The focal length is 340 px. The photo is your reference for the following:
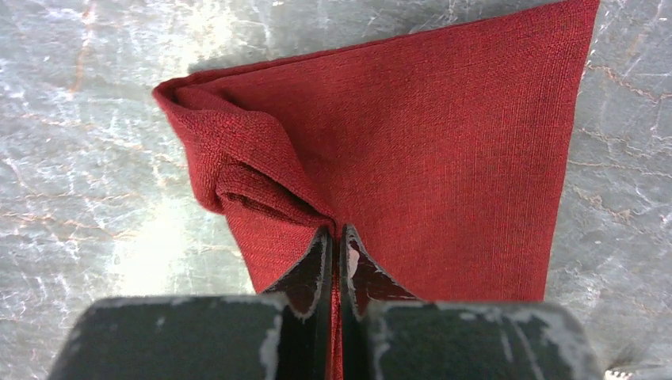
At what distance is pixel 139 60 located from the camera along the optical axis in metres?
0.14

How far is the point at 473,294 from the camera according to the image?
217 millimetres

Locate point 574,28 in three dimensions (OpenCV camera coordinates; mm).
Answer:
(96, -67, 140)

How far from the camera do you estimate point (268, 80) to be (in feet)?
0.48

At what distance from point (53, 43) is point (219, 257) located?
0.13 m

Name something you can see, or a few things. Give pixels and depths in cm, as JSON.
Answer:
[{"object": "napkin", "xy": [444, 134], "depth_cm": 16.3}]

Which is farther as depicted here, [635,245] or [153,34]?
[635,245]

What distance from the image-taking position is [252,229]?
0.16m

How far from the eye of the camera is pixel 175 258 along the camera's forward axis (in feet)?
0.66

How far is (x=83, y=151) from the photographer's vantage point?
0.16 meters

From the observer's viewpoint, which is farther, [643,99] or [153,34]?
[643,99]

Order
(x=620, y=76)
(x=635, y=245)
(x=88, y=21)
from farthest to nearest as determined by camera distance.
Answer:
(x=635, y=245), (x=620, y=76), (x=88, y=21)

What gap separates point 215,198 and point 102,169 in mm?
70

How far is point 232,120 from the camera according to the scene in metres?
0.13

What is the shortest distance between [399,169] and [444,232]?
0.164 ft

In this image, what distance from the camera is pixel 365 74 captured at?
147 mm

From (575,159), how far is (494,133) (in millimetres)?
54

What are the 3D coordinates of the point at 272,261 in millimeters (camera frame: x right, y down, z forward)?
(-35, 36, 174)
